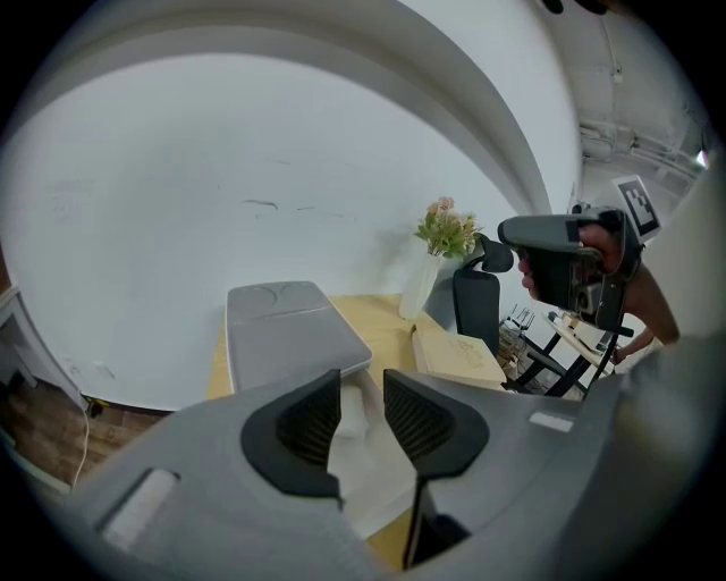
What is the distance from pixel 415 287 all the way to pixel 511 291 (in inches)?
67.14

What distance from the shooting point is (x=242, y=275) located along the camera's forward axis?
1.313 ft

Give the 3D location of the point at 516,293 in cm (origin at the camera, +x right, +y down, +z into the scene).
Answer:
(180.3, 5.3, 162.6)

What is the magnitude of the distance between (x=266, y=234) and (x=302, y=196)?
5.08 inches

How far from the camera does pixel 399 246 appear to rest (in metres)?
0.580

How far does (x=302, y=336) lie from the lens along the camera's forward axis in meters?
0.266

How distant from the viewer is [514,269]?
1.258 meters

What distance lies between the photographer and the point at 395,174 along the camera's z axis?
0.444m

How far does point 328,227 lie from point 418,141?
388mm

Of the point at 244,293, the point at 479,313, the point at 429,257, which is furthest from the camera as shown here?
the point at 479,313

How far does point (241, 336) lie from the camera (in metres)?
0.230

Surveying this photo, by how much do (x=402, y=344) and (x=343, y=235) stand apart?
1.123 ft

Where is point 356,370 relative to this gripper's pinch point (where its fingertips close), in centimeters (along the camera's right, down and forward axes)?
(-1.8, 6.7, 12.8)

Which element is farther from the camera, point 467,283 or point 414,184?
point 467,283

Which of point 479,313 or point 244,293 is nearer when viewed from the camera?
point 244,293

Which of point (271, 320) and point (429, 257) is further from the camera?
point (429, 257)

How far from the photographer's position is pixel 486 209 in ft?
2.279

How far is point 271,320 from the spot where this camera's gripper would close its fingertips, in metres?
0.237

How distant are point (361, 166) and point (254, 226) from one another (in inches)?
12.30

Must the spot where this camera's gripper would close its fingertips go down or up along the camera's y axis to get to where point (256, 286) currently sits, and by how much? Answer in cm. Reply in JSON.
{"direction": "up", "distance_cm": 5.8}

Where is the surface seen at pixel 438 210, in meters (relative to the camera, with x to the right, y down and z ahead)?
(0.196, -0.206, 0.407)

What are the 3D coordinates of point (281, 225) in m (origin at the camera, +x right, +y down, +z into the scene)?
(-0.204, -0.159, 0.389)

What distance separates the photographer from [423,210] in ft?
1.794

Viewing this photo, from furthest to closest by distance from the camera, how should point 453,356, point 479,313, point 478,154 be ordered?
1. point 479,313
2. point 478,154
3. point 453,356

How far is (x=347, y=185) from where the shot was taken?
409 mm

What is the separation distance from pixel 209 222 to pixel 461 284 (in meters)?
0.862

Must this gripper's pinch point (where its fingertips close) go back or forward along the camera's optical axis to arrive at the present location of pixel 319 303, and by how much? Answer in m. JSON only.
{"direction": "forward", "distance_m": 0.243}
